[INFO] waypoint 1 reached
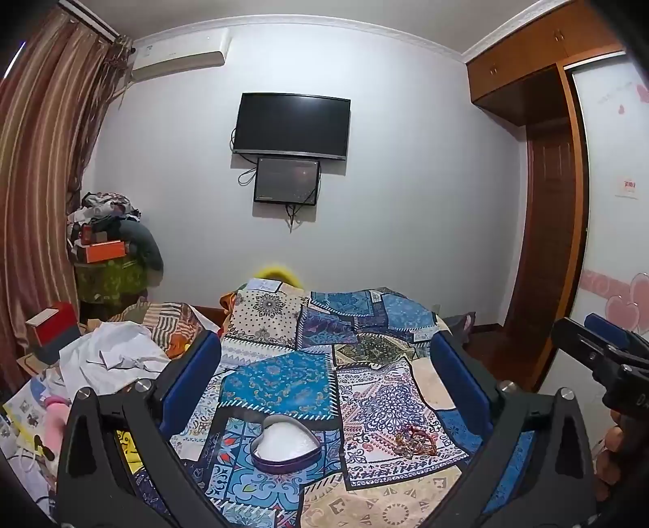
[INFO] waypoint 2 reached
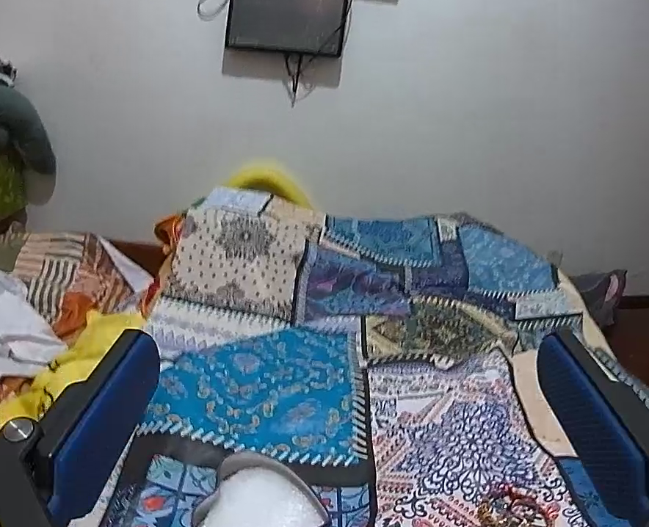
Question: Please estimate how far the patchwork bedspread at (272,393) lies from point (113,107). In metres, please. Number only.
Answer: 1.45

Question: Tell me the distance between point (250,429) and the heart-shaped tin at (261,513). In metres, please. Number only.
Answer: 0.12

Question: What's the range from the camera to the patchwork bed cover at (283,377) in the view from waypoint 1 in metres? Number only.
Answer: 0.47

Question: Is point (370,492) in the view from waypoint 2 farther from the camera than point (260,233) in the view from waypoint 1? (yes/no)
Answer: no

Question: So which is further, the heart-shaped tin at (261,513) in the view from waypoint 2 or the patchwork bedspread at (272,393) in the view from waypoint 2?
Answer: patchwork bedspread

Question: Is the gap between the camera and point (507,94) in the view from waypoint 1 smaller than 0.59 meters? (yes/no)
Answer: no

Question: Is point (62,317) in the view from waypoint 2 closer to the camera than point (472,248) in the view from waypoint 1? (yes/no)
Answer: yes

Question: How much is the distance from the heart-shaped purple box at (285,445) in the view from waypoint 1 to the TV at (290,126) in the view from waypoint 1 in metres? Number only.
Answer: 1.60

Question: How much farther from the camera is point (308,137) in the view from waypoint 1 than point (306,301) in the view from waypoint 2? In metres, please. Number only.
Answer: 0.67

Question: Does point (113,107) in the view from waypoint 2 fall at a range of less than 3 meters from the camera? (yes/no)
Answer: yes

